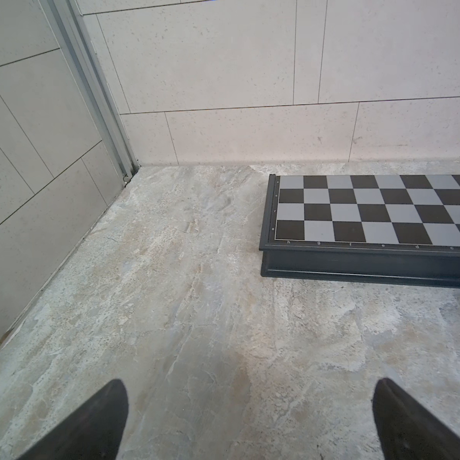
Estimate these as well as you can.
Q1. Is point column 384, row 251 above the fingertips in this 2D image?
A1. Yes

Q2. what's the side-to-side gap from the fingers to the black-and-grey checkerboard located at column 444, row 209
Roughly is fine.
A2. Right: 7 inches

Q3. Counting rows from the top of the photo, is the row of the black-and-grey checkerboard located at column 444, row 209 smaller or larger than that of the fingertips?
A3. Smaller

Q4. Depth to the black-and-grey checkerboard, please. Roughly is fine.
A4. 10 inches

